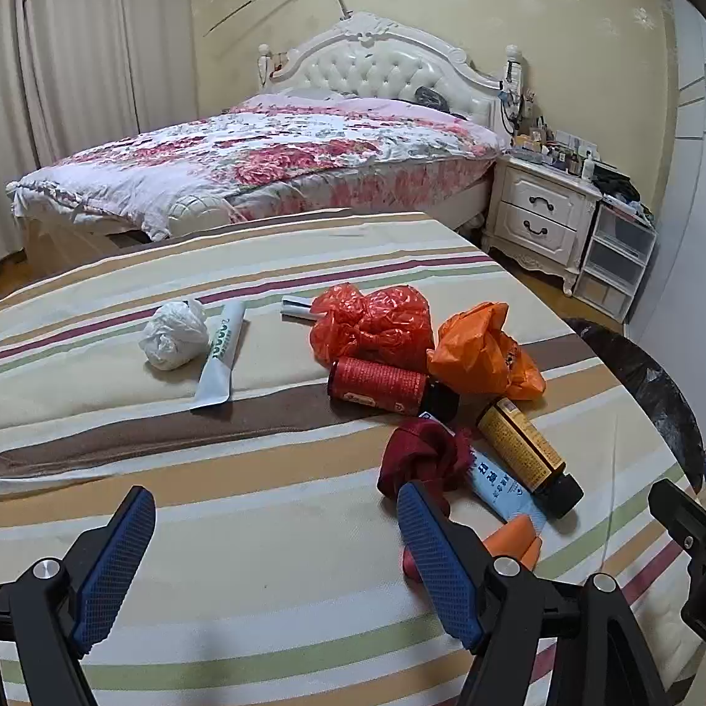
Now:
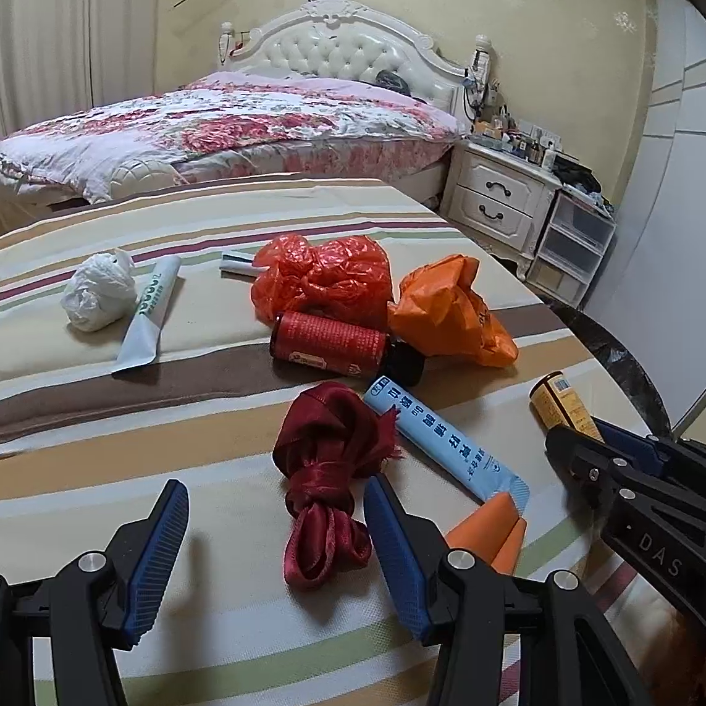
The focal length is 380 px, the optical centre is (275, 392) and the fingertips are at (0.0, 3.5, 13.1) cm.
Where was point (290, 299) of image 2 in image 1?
[344, 345]
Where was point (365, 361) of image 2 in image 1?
[408, 400]
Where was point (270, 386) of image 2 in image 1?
[328, 422]
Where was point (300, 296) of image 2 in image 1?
[353, 343]
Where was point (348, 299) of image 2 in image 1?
[394, 346]
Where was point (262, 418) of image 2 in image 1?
[322, 450]
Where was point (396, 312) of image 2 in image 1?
[433, 360]
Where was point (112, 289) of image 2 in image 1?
[187, 335]
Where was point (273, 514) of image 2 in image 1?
[325, 531]
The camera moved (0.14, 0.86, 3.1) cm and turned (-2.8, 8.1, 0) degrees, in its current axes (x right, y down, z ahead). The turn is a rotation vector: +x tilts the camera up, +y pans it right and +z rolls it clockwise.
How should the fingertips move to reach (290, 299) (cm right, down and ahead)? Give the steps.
Same point in image 1: (344, 345)
Lens distortion: small
Corrected for the turn = (344, 345) rotated by (2.8, -8.1, 0) degrees = (290, 327)
Shift in y = 327 - 299 = 28 px
Pixels from centre = 327 - 392 = -65 px
Depth = (focal length * move down - pixels from centre * move ahead) / shift = (380 * 0.86 - (-65) * 3.1) / 28 = (326.8 - (-201.5)) / 28 = 528.3 / 28 = 18.9 cm
Right of the camera = (x - centre x) * depth / focal length = (290 - 275) * 18.9 / 380 = 0.7 cm
Down from the camera = (y - centre y) * depth / focal length = (299 - 392) * 18.9 / 380 = -4.6 cm
From the fingertips = (right, down, depth) - fingertips = (0.7, -4.6, 18.9) - (0.0, 3.5, 13.1) = (0.7, -8.1, 5.8) cm
Would closing now pinch that exact spot? no
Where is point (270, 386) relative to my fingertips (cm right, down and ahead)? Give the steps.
Same point in image 1: (328, 422)
Lens distortion: small
Corrected for the turn = (328, 422) rotated by (2.8, -8.1, 0) degrees = (274, 403)
Shift in y = 403 - 386 = 17 px
Pixels from centre = 403 - 392 = 11 px
Depth = (focal length * move down - pixels from centre * move ahead) / shift = (380 * 0.86 - 11 * 3.1) / 17 = (326.8 - 34.1) / 17 = 292.7 / 17 = 17.2 cm
Right of the camera = (x - centre x) * depth / focal length = (270 - 275) * 17.2 / 380 = -0.2 cm
Down from the camera = (y - centre y) * depth / focal length = (386 - 392) * 17.2 / 380 = -0.3 cm
From the fingertips = (right, down, depth) - fingertips = (-0.2, -0.3, 17.2) - (0.0, 3.5, 13.1) = (-0.2, -3.8, 4.1) cm
Would closing now pinch that exact spot? no
